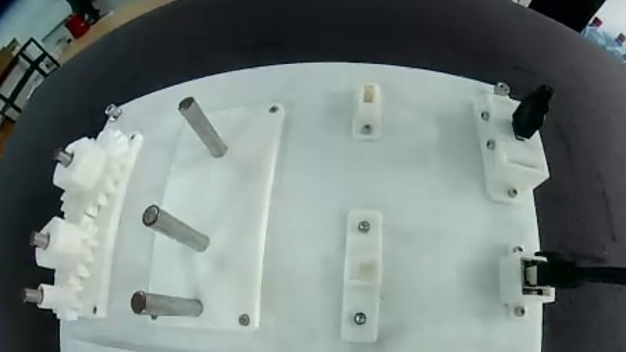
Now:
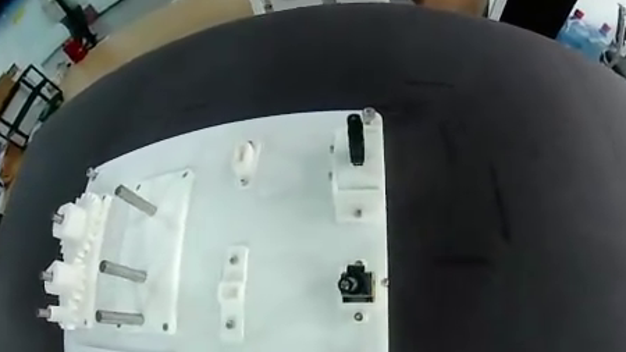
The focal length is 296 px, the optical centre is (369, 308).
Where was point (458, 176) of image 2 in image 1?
[578, 172]
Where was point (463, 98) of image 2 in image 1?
[565, 95]
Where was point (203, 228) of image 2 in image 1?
[305, 182]
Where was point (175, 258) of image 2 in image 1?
[261, 219]
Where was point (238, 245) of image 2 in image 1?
[367, 209]
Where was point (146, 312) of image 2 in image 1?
[208, 297]
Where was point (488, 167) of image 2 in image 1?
[597, 169]
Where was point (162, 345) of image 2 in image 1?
[232, 348]
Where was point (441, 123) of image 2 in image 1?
[555, 116]
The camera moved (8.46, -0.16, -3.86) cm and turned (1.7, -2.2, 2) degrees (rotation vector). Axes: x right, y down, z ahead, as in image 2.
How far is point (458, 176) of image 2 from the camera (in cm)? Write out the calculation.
In image 1: (578, 172)
Lens distortion: too large to triangulate
Depth ≈ 18.6 cm
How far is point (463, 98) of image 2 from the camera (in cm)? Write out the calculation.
In image 1: (565, 95)
Lens distortion: too large to triangulate
Depth ≈ 19.3 cm
